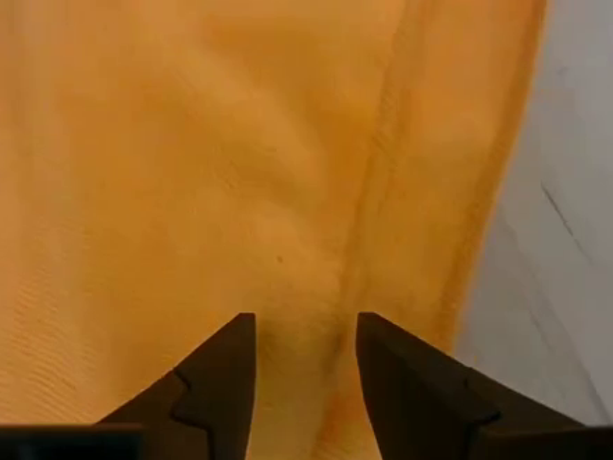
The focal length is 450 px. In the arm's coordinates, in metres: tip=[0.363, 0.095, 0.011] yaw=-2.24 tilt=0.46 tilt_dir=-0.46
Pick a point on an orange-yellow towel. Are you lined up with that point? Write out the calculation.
Orange-yellow towel: at (129, 168)
Going straight down, the gripper lands at: (314, 324)
Error right in the picture ≈ -0.055 m
Error up in the picture ≈ 0.046 m
Picture right, in the arm's axes = (cos(yaw), sin(yaw)) = (cos(-2.24), sin(-2.24)) = (-0.620, -0.784)
Picture up, in the arm's axes = (-sin(yaw), cos(yaw)) = (0.784, -0.620)
Move = error right * picture right + error up * picture up = -0.055 * (-0.620, -0.784) + 0.046 * (0.784, -0.620) = (0.070, 0.015) m
New position = tip + move = (0.363, 0.095) + (0.070, 0.015) = (0.433, 0.110) m
Distance to move = sqrt(0.070^2 + 0.015^2) = 0.072 m
Lined up (within 0.02 m)? 0.072 >= 0.02, so no
